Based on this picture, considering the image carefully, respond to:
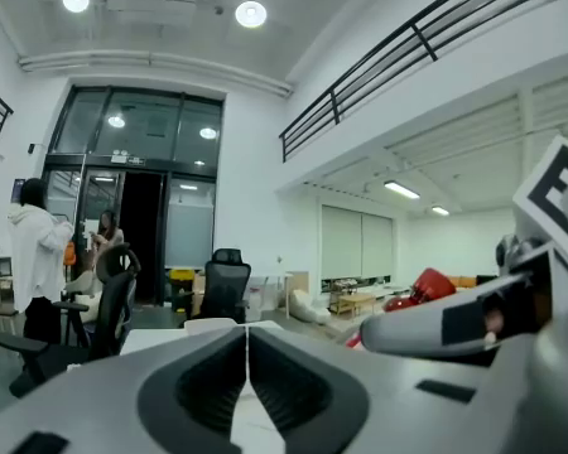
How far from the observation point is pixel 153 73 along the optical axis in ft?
8.824

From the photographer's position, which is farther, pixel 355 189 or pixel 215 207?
pixel 355 189

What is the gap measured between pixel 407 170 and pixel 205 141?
378.9cm

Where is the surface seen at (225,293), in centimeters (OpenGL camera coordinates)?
(-56.7, -66.0, -175.1)

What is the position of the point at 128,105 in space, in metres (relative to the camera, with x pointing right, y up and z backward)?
(-3.061, 2.605, -2.738)

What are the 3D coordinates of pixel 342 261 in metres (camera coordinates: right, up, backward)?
(1.523, -0.880, -4.880)

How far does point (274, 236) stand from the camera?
12.346ft

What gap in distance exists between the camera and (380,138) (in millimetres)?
2006

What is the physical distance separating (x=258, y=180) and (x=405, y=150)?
2591 millimetres

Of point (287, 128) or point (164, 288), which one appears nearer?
point (164, 288)

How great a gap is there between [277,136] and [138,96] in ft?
10.407

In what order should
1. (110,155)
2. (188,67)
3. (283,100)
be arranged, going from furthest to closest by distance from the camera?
(283,100)
(188,67)
(110,155)

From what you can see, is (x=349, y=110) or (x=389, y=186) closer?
(x=349, y=110)

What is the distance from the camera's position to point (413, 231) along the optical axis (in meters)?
6.260

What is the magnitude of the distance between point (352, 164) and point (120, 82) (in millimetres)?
4862

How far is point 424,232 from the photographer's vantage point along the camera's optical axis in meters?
5.947

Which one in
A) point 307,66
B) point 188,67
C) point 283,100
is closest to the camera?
point 188,67

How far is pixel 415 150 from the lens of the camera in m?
2.563

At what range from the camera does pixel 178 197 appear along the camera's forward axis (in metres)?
3.165

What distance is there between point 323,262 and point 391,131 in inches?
127.93

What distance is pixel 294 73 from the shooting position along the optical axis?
11.841 ft

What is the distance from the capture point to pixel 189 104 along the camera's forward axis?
3431 millimetres

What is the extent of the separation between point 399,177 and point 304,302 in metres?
2.993
